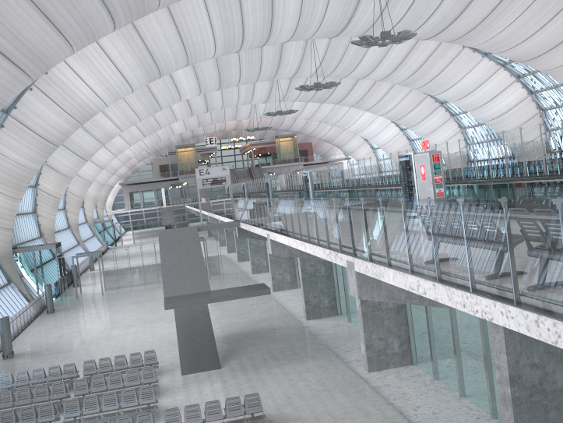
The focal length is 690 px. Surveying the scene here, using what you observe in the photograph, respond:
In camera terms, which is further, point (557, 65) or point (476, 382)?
point (557, 65)

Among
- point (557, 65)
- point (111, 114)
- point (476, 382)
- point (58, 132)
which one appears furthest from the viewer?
point (111, 114)

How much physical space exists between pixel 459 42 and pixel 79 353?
37.0 meters

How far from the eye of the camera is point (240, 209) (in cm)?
2984

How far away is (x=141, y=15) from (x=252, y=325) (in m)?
15.0

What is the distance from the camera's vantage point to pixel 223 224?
30625mm

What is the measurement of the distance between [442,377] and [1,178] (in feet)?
106

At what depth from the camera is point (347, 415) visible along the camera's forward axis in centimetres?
1891

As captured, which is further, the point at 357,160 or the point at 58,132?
the point at 58,132

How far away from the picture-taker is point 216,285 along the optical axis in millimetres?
48125

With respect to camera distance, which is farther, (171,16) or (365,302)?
(171,16)

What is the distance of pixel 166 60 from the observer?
1775 inches

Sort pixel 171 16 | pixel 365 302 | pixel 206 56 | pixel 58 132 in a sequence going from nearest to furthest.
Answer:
pixel 365 302 → pixel 171 16 → pixel 58 132 → pixel 206 56

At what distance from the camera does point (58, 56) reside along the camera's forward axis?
28.7 meters

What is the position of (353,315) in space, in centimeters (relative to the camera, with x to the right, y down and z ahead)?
(318, 452, 3033)

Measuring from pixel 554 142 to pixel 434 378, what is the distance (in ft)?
28.0

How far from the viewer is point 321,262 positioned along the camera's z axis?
3286cm

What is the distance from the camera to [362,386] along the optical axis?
69.7 feet

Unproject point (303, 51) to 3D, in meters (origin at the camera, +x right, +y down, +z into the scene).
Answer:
(1.99, -14.56, 62.35)

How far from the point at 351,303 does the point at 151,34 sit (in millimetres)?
21619

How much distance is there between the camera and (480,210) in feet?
23.4

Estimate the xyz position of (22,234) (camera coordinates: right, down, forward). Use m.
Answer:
(-20.23, 1.73, 55.33)

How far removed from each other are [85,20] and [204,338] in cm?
1329
